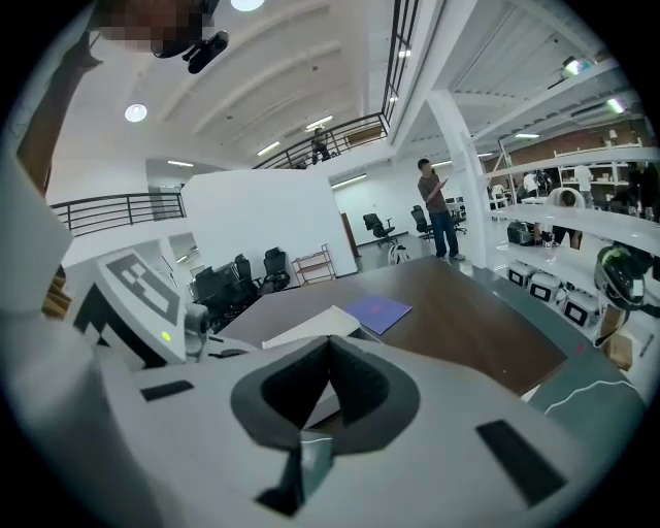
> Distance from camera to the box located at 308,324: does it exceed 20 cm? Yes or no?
Yes
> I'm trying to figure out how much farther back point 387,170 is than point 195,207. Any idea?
148 cm
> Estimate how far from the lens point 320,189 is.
271 cm
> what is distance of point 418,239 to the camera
415 cm
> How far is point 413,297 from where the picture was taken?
51 cm
